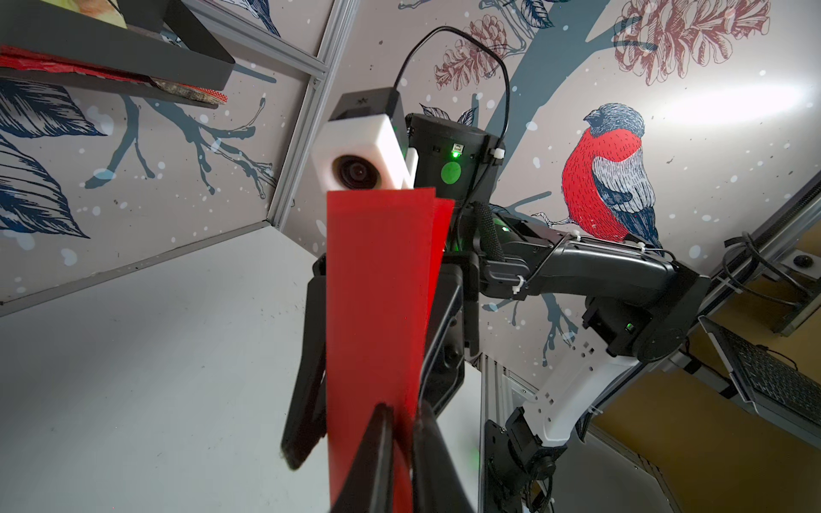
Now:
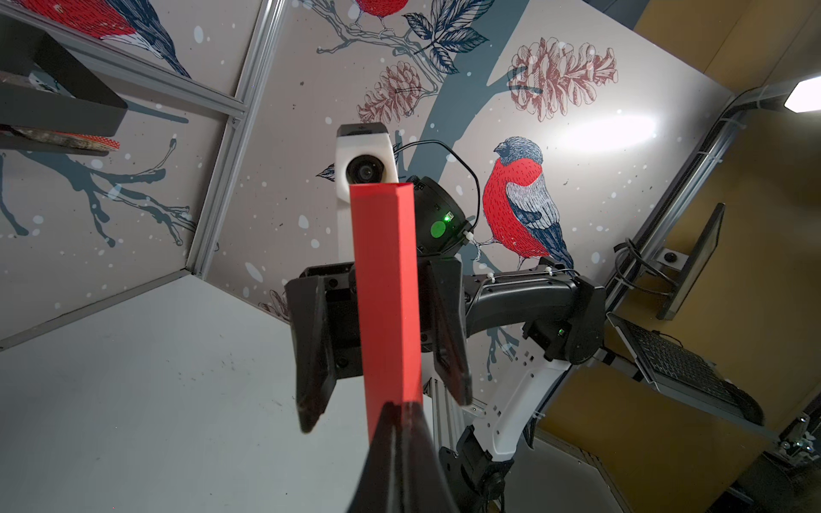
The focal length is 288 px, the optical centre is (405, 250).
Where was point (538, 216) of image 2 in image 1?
[627, 197]
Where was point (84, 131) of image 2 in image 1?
[201, 84]
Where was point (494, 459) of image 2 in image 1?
[544, 444]
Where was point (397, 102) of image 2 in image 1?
[477, 62]
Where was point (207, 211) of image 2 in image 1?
[287, 168]
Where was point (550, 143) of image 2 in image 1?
[658, 112]
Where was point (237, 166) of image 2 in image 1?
[314, 127]
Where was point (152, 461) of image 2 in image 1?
[242, 378]
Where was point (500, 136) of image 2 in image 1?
[594, 102]
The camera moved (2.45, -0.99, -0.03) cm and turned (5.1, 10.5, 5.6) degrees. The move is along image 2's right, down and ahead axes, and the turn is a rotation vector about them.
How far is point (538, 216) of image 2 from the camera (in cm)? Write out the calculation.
Match in image 1: (627, 197)
Lens distortion: small
With the camera's turn undone = (627, 197) rotated by (-5.1, -10.5, -5.6) degrees = (546, 211)
Shift in x = 546 − 538 = 8 px, too small to triangulate
Estimated depth ≈ 73.1 cm
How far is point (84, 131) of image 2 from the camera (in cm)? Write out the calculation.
Match in image 1: (201, 84)
Lens distortion: small, but non-square pixels can throw off triangulation
Estimated depth ≈ 29.2 cm
